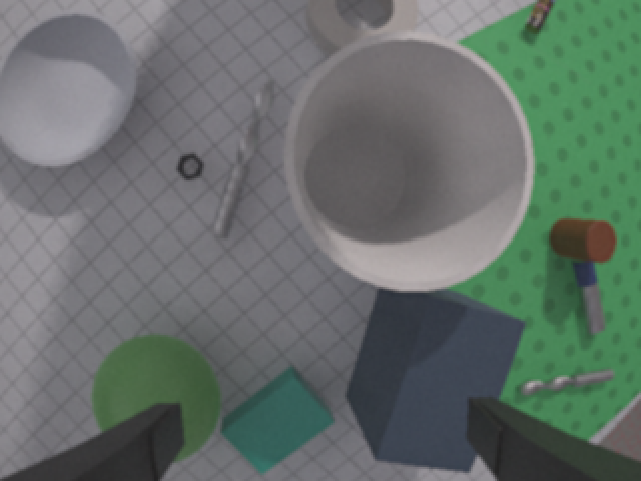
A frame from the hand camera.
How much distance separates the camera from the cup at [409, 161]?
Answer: 249 millimetres
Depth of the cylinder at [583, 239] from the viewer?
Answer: 241 millimetres
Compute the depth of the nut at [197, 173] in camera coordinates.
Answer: 245 millimetres
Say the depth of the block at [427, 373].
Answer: 192 millimetres
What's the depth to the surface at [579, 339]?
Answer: 286 millimetres
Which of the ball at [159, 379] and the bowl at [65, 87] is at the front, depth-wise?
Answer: the ball
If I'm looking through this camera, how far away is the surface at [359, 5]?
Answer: 256 millimetres
